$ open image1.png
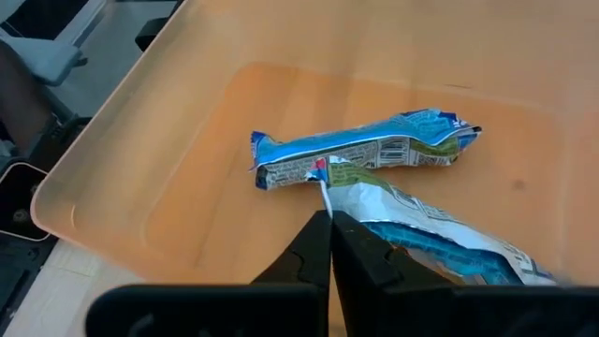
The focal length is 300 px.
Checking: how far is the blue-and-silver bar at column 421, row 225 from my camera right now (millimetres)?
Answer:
135 millimetres
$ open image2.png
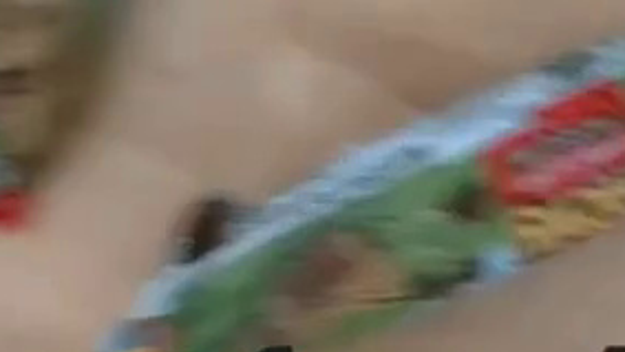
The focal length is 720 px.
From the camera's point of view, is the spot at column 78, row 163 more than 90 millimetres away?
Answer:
Yes
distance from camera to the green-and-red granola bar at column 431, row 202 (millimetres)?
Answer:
138 millimetres
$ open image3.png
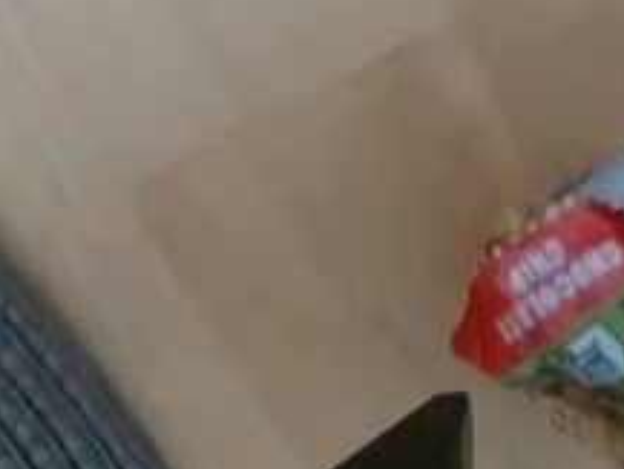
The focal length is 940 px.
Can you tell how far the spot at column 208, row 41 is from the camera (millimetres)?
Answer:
124 millimetres
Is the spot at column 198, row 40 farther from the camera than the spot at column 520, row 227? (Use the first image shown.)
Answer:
Yes
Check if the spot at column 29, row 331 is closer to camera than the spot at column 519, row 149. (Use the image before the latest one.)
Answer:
No
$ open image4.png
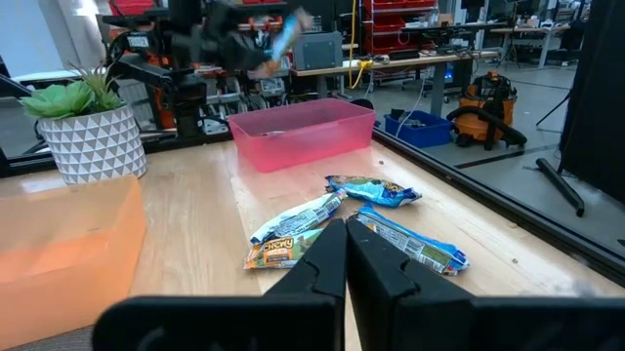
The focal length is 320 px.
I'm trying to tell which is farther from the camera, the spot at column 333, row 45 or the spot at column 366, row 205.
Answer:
The spot at column 333, row 45
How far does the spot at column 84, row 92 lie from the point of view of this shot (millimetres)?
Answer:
502 millimetres
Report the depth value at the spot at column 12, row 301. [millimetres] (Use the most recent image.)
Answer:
238 millimetres
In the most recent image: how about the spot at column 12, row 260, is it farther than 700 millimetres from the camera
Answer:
No
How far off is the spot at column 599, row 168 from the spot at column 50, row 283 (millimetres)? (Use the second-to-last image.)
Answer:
75 millimetres
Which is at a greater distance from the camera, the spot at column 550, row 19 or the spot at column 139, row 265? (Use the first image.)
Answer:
The spot at column 550, row 19
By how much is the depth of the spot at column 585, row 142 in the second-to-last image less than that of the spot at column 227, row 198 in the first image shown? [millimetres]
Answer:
85 millimetres
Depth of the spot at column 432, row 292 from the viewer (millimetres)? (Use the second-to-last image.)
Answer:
128 millimetres
